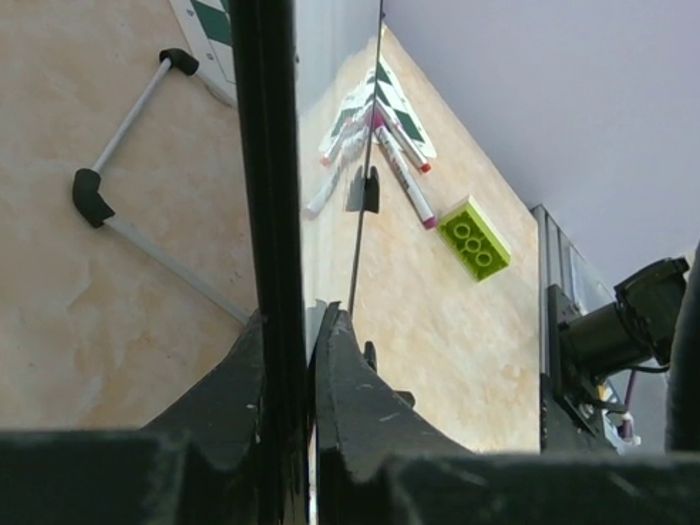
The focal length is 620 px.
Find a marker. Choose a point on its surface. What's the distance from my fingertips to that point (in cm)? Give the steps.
Where the fingertips would meet: at (293, 325), depth ≈ 14.9 cm
Marker: at (390, 147), depth ≈ 54.2 cm
Forward = object depth − fingertip depth = 54.2 − 14.9 = 39.3 cm
Right of the fingertips ≈ 8.6 cm
Down from the fingertips ≈ -10.6 cm
Total distance = √(forward² + right² + down²) = √(39.3² + 8.6² + (-10.6)²) = 41.6 cm
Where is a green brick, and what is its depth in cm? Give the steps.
Pixel: (465, 228)
Opposite edges: (451, 209), (496, 271)
Size in the image = √((496 − 451)² + (271 − 209)²) = 77 px
Real size ≈ 6.9 cm
Distance = focal length × real size ÷ size in the image = 620 × 6.9 ÷ 77 = 55.6 cm
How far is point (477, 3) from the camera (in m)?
0.79
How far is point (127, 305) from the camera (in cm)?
24.9
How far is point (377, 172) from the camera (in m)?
0.51
